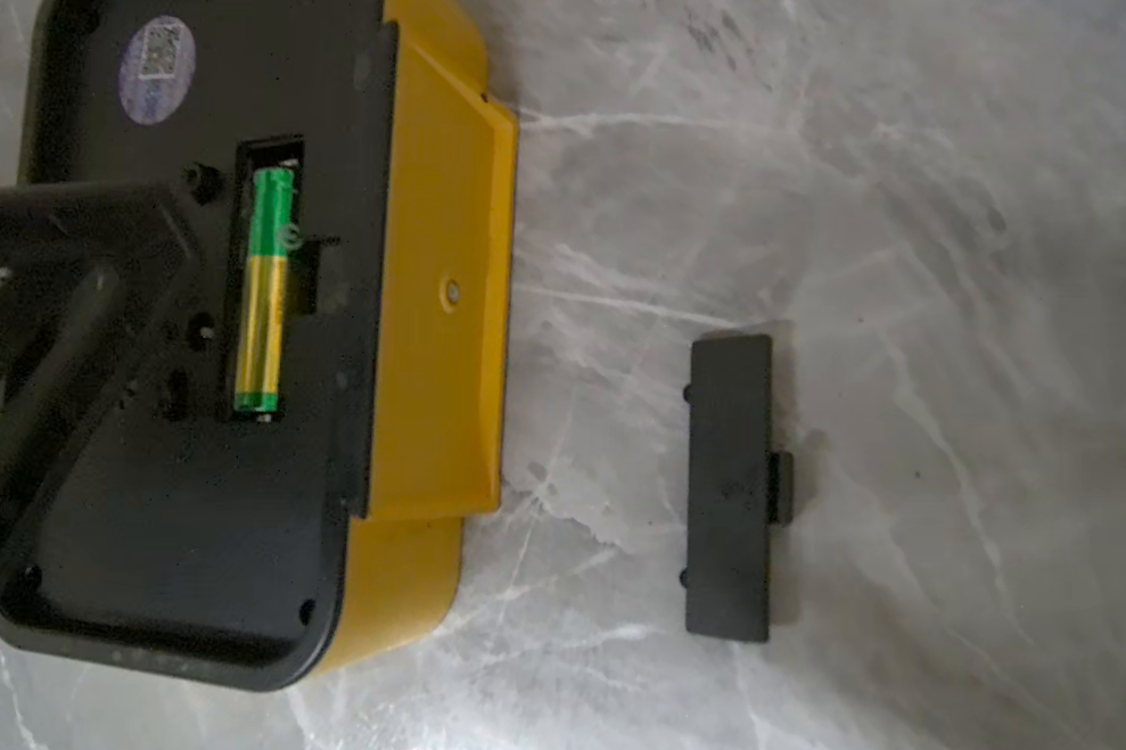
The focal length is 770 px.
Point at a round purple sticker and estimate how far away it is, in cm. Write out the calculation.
Pixel: (157, 55)
Edges: (157, 17), (157, 122)
Apparent size = 122 - 17 = 105 px
Actual size ≈ 2.3 cm
Distance from the camera = focal length × actual size / apparent size = 770 × 2.3 / 105 = 16.9 cm
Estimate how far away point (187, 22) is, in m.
0.169
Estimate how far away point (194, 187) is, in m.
0.160
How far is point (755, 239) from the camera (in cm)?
15.8
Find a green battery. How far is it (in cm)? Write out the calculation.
Pixel: (271, 235)
Edges: (259, 418), (273, 168)
Apparent size = √((273 - 259)² + (418 - 168)²) = 250 px
Actual size ≈ 4.8 cm
Distance from the camera = focal length × actual size / apparent size = 770 × 4.8 / 250 = 14.8 cm
